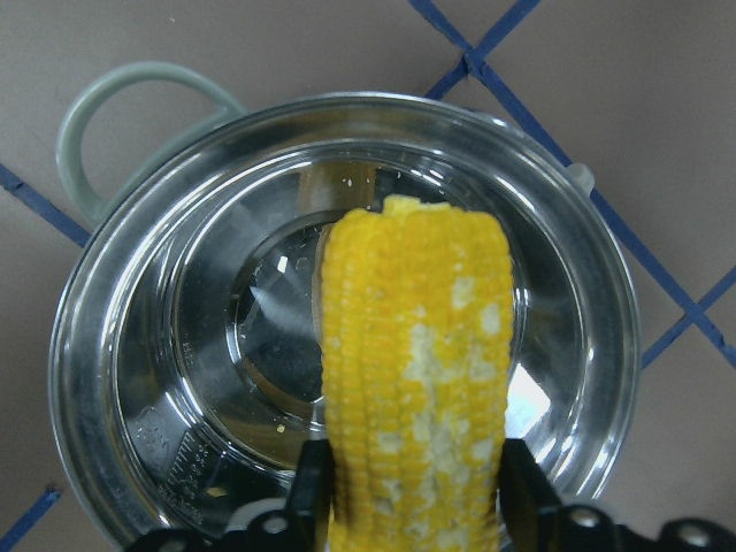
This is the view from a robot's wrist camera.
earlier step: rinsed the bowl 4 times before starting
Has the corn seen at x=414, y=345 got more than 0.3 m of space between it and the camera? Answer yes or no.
no

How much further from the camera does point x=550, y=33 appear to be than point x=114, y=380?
0.106 m

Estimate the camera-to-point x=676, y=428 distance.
0.398 m

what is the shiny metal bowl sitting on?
a tiled surface

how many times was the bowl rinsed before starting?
the bowl was rinsed 4 times.

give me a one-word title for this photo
corn

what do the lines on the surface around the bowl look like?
they're blue lines that cross each other in a grid.

